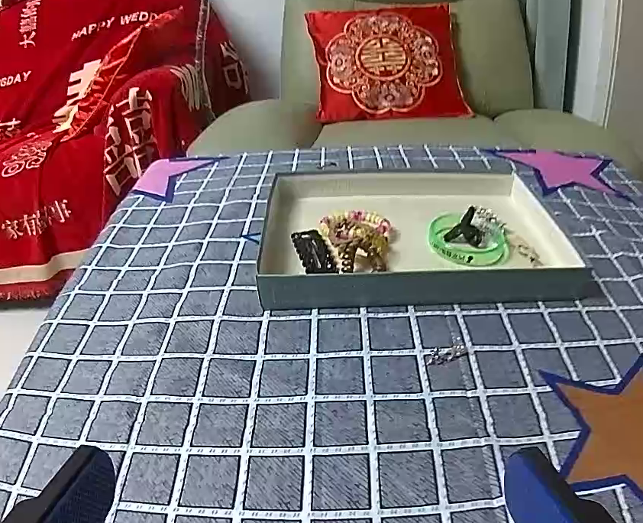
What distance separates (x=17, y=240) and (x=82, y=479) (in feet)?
4.422

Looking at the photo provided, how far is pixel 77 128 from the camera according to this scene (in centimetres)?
115.9

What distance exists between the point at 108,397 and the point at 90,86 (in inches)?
44.56

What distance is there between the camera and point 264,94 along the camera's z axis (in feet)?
6.171

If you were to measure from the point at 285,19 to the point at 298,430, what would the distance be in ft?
4.612

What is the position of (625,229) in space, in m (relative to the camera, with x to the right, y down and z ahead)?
(0.376, -0.050, 0.497)

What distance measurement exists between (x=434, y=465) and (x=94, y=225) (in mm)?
1139

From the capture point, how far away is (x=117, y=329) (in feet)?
1.225

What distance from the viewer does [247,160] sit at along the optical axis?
2.255 feet

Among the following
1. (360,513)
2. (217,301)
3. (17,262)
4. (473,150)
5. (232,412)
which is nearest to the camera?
(360,513)

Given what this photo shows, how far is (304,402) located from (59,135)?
1254 mm

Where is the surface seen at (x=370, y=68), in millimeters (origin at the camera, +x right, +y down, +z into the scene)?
(131, -515, 1179)

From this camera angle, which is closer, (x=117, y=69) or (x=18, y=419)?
(x=18, y=419)

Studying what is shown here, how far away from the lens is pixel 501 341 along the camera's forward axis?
1.128 feet

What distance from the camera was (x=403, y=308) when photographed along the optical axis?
38.4cm

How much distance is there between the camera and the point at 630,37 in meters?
1.066

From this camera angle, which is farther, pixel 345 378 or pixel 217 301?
pixel 217 301

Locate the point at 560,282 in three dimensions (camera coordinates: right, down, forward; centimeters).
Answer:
(20.6, 1.4, 37.1)

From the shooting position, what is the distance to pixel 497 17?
49.87 inches

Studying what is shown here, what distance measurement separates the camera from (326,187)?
0.551 m

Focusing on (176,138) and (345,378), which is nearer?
(345,378)

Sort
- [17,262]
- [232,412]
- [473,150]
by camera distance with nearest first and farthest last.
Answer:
[232,412] → [473,150] → [17,262]

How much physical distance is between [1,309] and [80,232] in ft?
1.640
